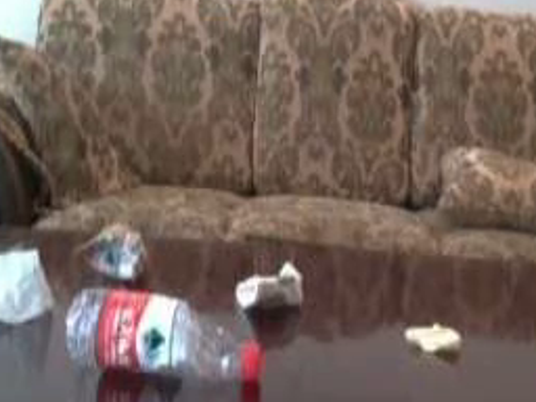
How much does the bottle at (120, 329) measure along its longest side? ~21.4 cm
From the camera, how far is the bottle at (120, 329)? ~75.1 cm
